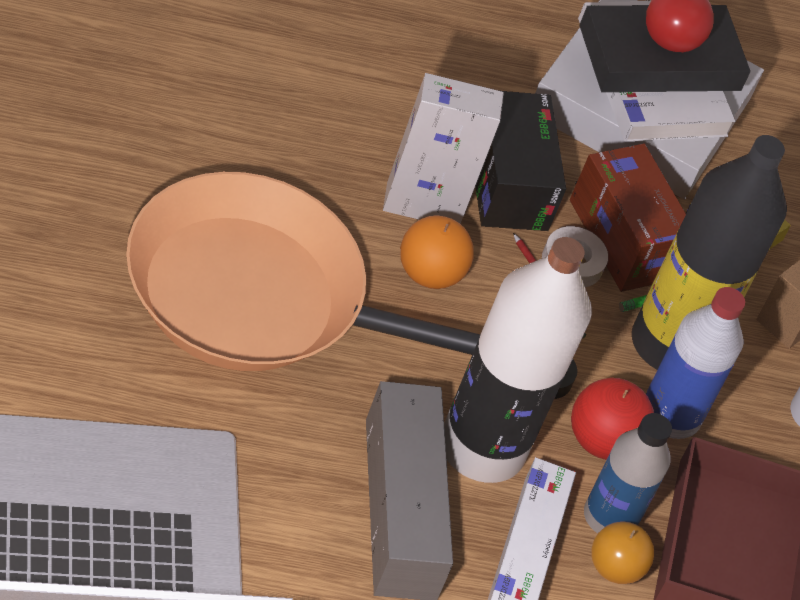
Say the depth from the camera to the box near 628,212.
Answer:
2.99 meters, roughly.
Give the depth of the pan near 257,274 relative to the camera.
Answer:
Depth: 2.92 meters.
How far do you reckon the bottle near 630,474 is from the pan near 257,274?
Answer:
It's about 0.44 meters.
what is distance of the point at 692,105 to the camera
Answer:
3.11 meters or so.
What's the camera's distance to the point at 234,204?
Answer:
Roughly 2.96 meters.
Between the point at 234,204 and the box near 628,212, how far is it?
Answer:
It comes to 0.40 meters.
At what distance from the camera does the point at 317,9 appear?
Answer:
It's 3.17 meters away.
